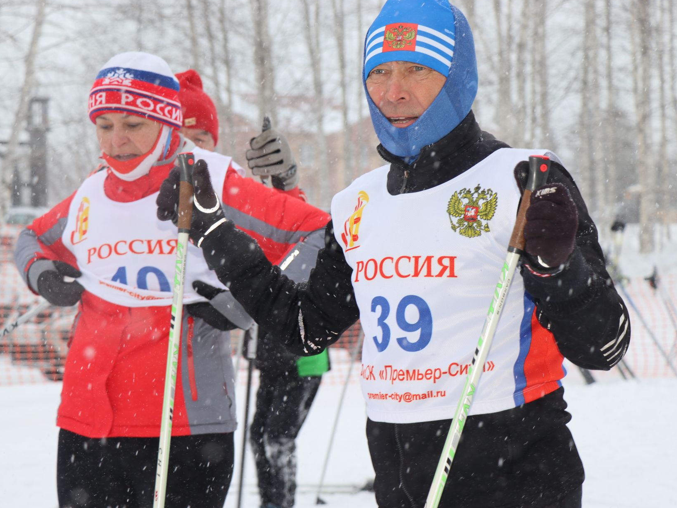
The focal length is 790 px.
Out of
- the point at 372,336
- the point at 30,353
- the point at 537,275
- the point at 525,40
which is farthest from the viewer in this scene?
the point at 525,40

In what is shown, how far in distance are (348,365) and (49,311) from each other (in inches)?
140

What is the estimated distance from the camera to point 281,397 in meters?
3.98

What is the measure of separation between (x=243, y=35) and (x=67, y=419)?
1533 cm

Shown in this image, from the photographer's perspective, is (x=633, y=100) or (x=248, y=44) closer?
(x=248, y=44)

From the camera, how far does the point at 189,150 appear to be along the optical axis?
9.18 feet

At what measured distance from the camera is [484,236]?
176 centimetres

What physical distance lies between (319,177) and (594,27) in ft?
23.8

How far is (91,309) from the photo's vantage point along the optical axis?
2.60 meters

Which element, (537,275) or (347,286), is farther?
(347,286)

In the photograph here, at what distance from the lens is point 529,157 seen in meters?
1.73

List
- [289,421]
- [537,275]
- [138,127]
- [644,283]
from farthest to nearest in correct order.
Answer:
[644,283]
[289,421]
[138,127]
[537,275]

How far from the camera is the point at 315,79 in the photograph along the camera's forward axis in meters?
18.6

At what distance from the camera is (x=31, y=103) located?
51.4 ft

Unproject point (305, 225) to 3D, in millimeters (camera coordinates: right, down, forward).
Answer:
(-107, -92, 2590)

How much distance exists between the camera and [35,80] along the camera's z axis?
15163mm

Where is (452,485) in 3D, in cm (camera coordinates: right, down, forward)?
(25, 51, 174)

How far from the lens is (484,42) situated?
1743cm

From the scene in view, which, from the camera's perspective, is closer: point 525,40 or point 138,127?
point 138,127

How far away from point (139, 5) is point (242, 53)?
2.40 meters

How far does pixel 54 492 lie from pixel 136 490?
280 cm

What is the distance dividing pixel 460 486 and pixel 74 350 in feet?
4.58

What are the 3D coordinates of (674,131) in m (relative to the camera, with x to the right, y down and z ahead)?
(11.83, -4.32, 28.26)
